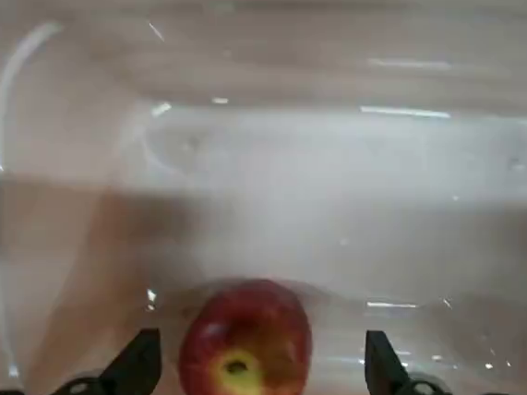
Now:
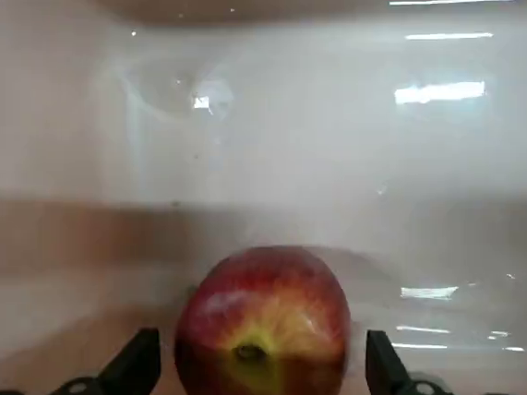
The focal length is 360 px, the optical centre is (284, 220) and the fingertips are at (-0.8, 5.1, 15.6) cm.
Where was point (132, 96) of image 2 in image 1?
[148, 155]
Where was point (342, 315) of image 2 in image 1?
[307, 340]
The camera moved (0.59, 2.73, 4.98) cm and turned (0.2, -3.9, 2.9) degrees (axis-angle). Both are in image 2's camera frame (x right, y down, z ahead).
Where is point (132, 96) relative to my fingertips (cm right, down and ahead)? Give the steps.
Match in image 1: (148, 155)
Lens distortion: small
With the camera's turn undone = (148, 155) rotated by (-0.2, 3.9, -2.9) degrees = (172, 164)
Shift in y = 164 - 96 = 68 px
Pixels from centre = 164 - 220 = -56 px
Depth = (focal length × move down - pixels from centre × move ahead) / shift = (360 × 2.73 - (-56) × 4.98) / 68 = (982.8 - (-278.88)) / 68 = 1261.68 / 68 = 18.6 cm
Right of the camera = (x - centre x) × depth / focal length = (132 - 284) × 18.6 / 360 = -7.9 cm
Down from the camera = (y - centre y) × depth / focal length = (96 - 220) × 18.6 / 360 = -6.4 cm
From the fingertips = (right, down, depth) - fingertips = (-7.9, -6.4, 18.6) - (-0.8, 5.1, 15.6) = (-7.1, -11.5, 3.0) cm
Would closing now pinch that exact spot? no
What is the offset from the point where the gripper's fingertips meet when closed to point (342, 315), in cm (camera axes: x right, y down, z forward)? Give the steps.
Match in image 1: (307, 340)
Lens distortion: small
With the camera's turn undone = (307, 340) rotated by (-0.2, 3.9, -2.9) degrees = (338, 340)
Shift in y = 340 - 315 = 25 px
Pixels from centre = 340 - 220 = 120 px
Depth = (focal length × move down - pixels from centre × move ahead) / shift = (360 × 2.73 - 120 × 4.98) / 25 = (982.8 - 597.6) / 25 = 385.2 / 25 = 15.4 cm
Right of the camera = (x - centre x) × depth / focal length = (342 - 284) × 15.4 / 360 = 2.5 cm
Down from the camera = (y - centre y) × depth / focal length = (315 - 220) × 15.4 / 360 = 4.1 cm
From the fingertips = (right, down, depth) - fingertips = (2.5, 4.1, 15.4) - (-0.8, 5.1, 15.6) = (3.3, -1.0, -0.2) cm
Would closing now pinch that exact spot? maybe
